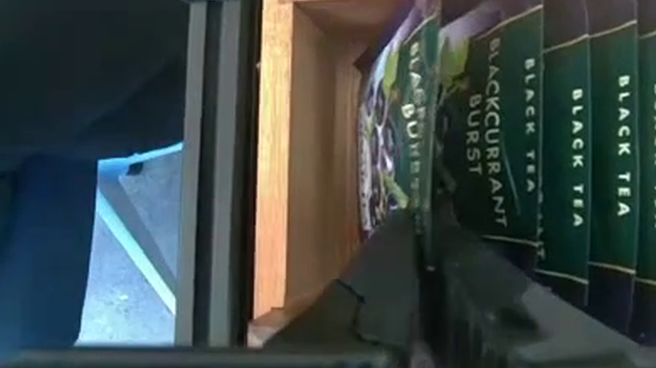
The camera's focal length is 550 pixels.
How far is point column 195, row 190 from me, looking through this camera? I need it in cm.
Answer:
Its depth is about 18.3 cm.
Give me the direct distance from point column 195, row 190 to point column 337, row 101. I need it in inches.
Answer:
2.5 in
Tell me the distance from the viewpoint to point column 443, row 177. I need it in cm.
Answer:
11.0 cm from the camera.
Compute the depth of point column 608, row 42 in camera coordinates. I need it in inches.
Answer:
It's about 3.4 in away.
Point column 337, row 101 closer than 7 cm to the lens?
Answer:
no
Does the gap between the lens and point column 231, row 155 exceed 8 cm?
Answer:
yes
